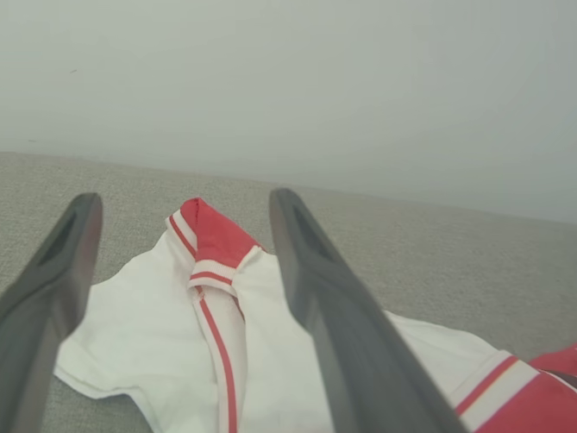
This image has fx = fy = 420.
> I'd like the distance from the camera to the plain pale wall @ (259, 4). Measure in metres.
about 0.482 m
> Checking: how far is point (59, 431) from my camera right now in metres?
about 0.187 m
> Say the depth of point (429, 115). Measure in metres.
about 0.591 m
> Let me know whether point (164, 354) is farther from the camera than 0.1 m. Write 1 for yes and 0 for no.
1
